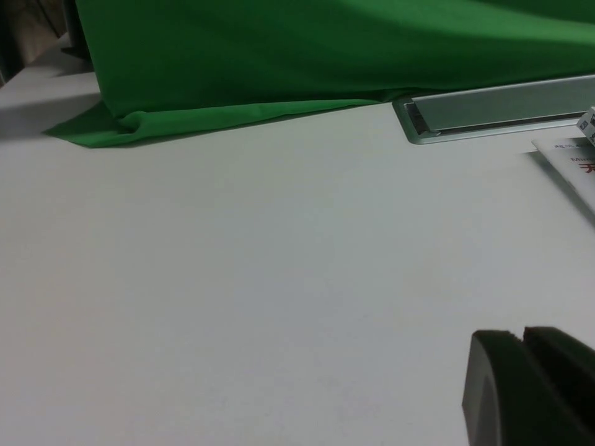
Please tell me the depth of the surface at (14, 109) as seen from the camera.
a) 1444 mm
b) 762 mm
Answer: b
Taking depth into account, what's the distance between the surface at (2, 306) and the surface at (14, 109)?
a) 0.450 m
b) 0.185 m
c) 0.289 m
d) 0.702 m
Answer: a
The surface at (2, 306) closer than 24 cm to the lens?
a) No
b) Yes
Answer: a
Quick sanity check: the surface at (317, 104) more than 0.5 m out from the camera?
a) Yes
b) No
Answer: a
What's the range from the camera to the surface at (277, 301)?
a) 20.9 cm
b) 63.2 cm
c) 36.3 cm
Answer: c
